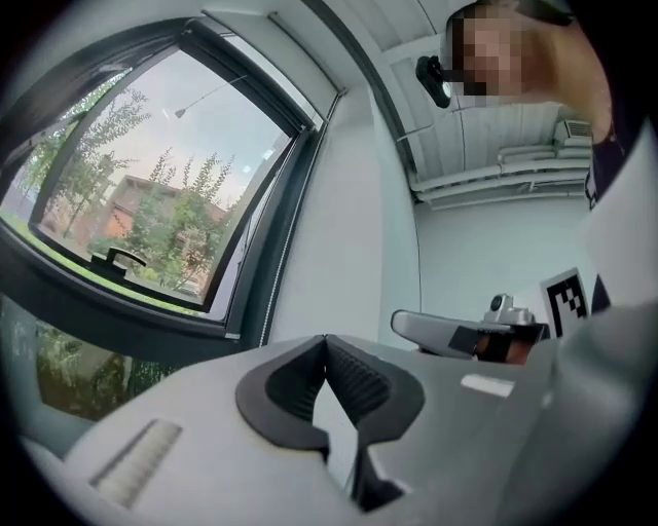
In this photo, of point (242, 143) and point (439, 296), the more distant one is point (439, 296).
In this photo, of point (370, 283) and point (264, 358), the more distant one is point (370, 283).
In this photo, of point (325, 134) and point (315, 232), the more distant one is point (325, 134).
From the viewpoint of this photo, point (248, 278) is 31.9 cm away.
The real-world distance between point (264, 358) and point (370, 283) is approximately 17.5 cm.
